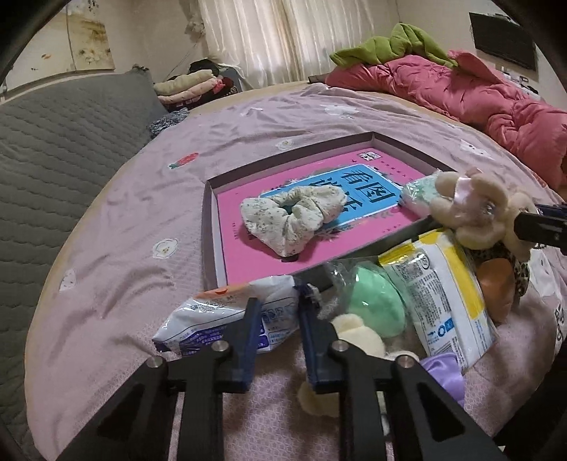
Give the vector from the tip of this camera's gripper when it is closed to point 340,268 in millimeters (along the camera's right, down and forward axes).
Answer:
(37, -22, 4)

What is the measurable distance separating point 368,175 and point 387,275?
188mm

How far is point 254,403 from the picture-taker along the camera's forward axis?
0.12m

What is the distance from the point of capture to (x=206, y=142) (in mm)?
495

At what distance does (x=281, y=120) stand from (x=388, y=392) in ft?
1.95

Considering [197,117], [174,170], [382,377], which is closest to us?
[382,377]

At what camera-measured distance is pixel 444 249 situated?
128 mm

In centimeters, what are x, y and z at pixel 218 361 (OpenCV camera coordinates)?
(-2.3, 4.2, 7.1)

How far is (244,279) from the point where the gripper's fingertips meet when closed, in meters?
0.07

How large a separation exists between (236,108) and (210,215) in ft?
2.30

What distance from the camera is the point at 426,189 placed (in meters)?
0.18

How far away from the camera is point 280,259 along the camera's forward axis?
200mm

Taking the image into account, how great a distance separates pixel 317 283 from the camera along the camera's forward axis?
0.15 metres

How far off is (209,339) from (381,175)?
0.28 metres

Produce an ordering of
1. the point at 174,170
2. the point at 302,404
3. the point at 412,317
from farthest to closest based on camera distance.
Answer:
1. the point at 174,170
2. the point at 412,317
3. the point at 302,404

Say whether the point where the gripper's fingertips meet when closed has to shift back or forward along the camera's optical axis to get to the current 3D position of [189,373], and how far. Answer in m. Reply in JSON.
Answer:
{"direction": "back", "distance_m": 0.068}

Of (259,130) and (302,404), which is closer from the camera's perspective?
(302,404)

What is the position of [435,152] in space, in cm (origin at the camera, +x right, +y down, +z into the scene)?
(27.8, -17.3, 29.1)

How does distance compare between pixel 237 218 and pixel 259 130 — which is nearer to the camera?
pixel 237 218

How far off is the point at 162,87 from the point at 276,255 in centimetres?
185.3

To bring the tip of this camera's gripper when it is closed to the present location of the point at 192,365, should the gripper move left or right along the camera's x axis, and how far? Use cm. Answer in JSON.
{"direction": "left", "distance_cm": 3.2}

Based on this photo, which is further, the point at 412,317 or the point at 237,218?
the point at 237,218

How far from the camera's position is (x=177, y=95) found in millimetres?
1254

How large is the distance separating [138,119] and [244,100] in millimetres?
610

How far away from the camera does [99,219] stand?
34.6 centimetres

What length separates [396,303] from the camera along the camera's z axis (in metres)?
0.12

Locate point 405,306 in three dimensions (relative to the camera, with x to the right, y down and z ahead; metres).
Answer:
(0.083, 0.039, 0.126)
